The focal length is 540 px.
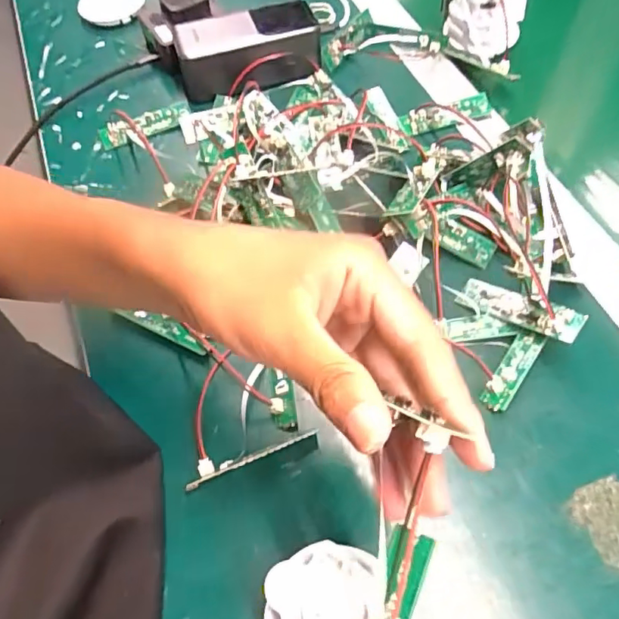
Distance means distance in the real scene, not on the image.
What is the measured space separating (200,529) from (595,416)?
0.248m

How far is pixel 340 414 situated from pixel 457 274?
0.245 meters

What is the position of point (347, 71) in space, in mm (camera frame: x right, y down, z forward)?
(36, -225, 512)

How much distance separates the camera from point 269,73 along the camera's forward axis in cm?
48.4

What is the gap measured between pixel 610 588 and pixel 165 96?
509 mm

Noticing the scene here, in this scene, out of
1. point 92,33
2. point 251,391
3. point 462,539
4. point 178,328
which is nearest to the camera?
point 462,539

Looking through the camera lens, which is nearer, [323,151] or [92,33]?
[323,151]

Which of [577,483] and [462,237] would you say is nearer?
[577,483]

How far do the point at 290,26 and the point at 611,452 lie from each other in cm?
41.6

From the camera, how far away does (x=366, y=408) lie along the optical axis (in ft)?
0.560

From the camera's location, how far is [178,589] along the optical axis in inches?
11.96

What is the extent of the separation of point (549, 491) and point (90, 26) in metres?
0.597

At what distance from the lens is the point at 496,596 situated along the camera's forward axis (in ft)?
0.940

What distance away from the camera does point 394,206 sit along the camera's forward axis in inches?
14.79

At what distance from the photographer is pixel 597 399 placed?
335 millimetres

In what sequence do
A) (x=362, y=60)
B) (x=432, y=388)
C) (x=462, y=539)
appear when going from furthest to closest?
(x=362, y=60) > (x=462, y=539) > (x=432, y=388)

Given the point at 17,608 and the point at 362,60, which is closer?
the point at 17,608

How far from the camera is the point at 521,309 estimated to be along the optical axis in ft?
1.157

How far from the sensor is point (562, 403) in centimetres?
33.5

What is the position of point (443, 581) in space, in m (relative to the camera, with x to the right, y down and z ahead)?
(0.072, 0.146, 0.291)

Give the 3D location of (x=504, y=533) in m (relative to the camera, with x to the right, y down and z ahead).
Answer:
(0.109, 0.125, 0.303)

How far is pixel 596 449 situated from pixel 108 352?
0.321 m

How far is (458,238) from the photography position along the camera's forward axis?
1.291 feet
